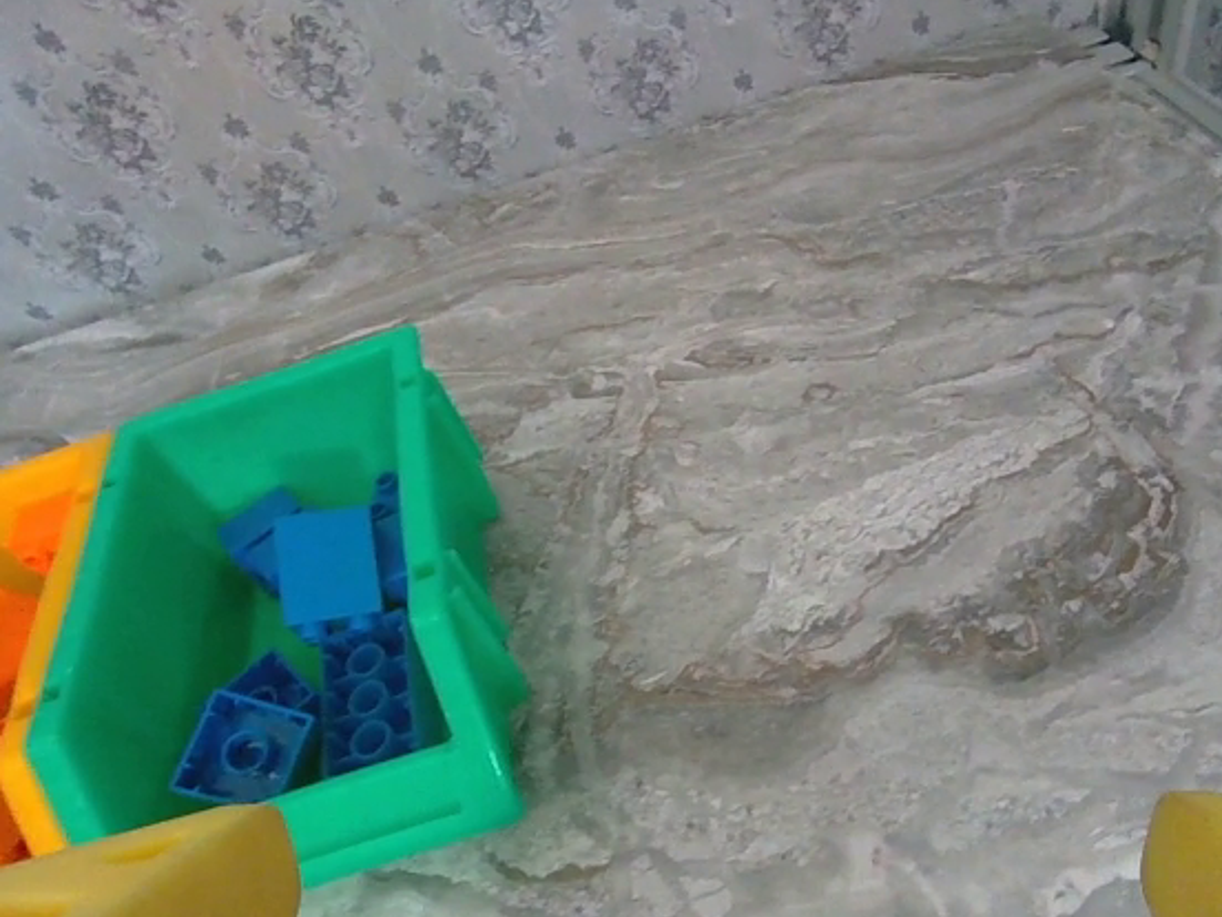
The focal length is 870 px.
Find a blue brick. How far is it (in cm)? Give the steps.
Location: (249, 740)
Opposite edges: (195, 732), (290, 775)
Apparent size = √((290 − 195)² + (775 − 732)²) = 104 px
Real size ≈ 3.3 cm
Depth = focal length × real size / apparent size = 870 × 3.3 / 104 = 27.6 cm
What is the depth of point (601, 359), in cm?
41.5
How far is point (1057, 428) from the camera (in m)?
0.331
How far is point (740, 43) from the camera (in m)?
0.516
